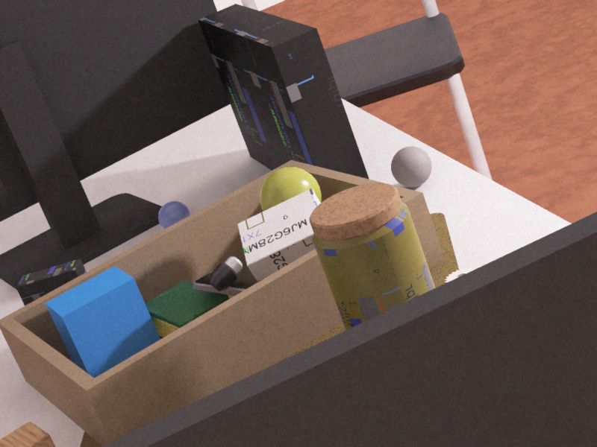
> What's the range from the camera to the point at 588,132?
The depth is 3.16m.
> What is the depth separation between the jar seen at 369,251 and the ball seen at 172,213, the farther of the two?
That's about 0.51m.
> distance the point at 52,398 and the ball seen at 172,213
0.37m or so.
> What's the range from the camera to the box seen at 278,235?
It's roughly 1.28m from the lens.
> The point at 557,244 is how far from the camera?
0.63m or so.
> distance from camera to the point at 123,233?
About 1.64m from the camera.
> need distance the jar seen at 369,251 to the point at 343,251
I get 0.02m.
